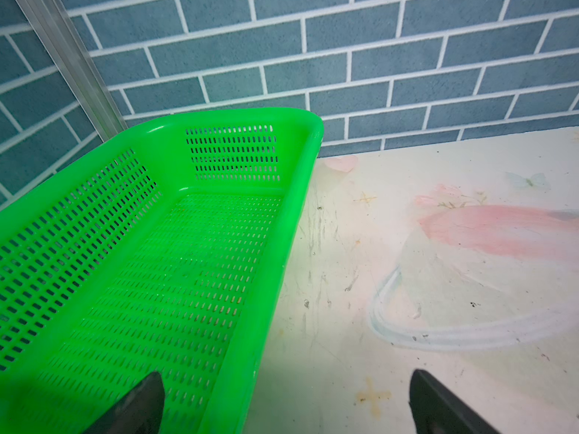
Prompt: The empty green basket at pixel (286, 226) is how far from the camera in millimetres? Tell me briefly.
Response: The depth is 160 millimeters.

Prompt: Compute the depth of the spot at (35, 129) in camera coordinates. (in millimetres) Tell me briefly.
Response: Somewhere near 310 millimeters.

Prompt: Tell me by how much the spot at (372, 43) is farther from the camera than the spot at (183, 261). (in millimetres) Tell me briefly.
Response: By about 78 millimeters.

